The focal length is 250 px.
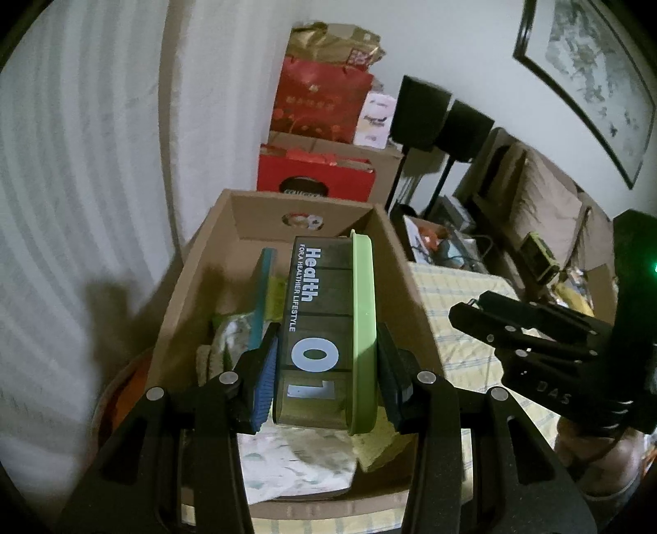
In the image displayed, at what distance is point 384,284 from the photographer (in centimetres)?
29.9

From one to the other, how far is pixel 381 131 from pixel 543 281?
638 millimetres

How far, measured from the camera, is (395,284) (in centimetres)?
27.3

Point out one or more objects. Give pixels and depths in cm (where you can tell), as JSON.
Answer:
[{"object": "green lid", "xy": [365, 328], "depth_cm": 10.5}, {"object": "cluttered sofa", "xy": [546, 214]}, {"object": "open cardboard box", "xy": [193, 271], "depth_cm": 21.6}]

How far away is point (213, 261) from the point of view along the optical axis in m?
0.274

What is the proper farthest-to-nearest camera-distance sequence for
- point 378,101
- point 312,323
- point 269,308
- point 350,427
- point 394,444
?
point 378,101 → point 269,308 → point 394,444 → point 312,323 → point 350,427

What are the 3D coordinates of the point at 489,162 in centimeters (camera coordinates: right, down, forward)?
(73.9, -46.1, 90.5)

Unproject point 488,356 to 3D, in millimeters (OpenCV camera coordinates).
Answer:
(251, 142, 314)

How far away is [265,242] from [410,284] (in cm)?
23.4

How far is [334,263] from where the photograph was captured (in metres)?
0.124

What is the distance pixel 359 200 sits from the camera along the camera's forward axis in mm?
609

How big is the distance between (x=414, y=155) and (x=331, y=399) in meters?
1.106

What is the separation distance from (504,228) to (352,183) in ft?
2.095

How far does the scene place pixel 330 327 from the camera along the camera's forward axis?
0.106 m

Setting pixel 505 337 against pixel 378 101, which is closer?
pixel 505 337

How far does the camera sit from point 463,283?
428 mm

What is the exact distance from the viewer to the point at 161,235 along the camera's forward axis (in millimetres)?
279

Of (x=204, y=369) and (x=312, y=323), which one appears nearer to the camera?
(x=312, y=323)
